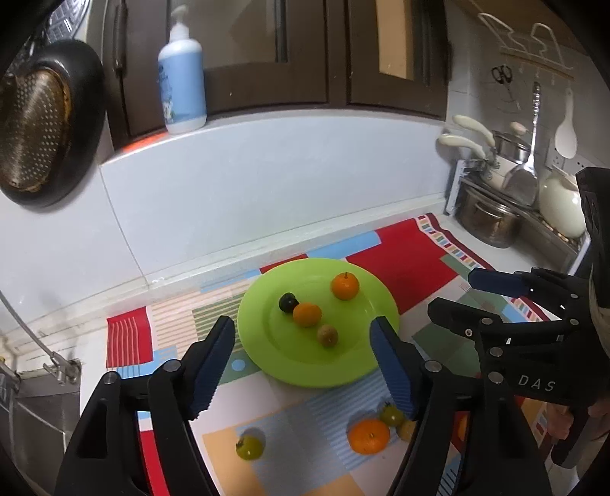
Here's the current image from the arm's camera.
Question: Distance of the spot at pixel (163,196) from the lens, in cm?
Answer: Its depth is about 26.0 centimetres.

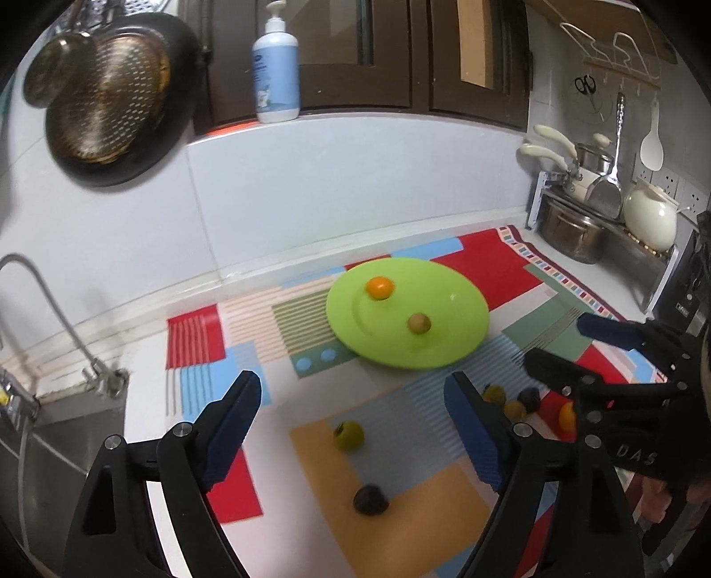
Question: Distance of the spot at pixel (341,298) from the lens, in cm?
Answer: Its depth is about 36.5 centimetres.

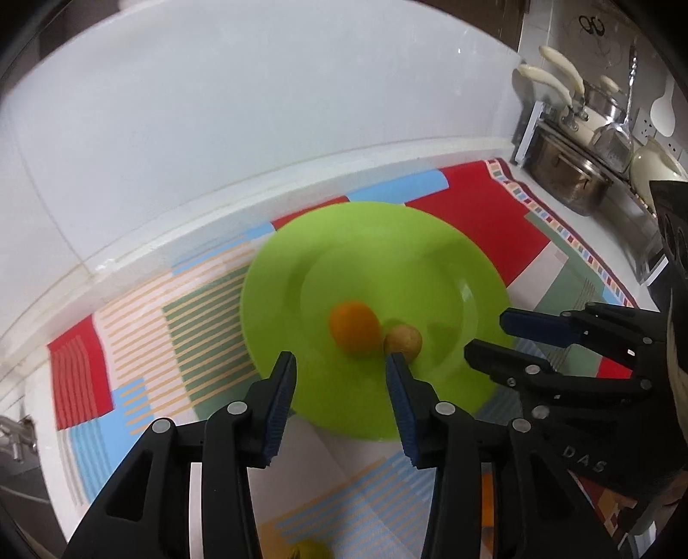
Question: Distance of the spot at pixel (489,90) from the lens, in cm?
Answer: Its depth is about 26.8 centimetres.

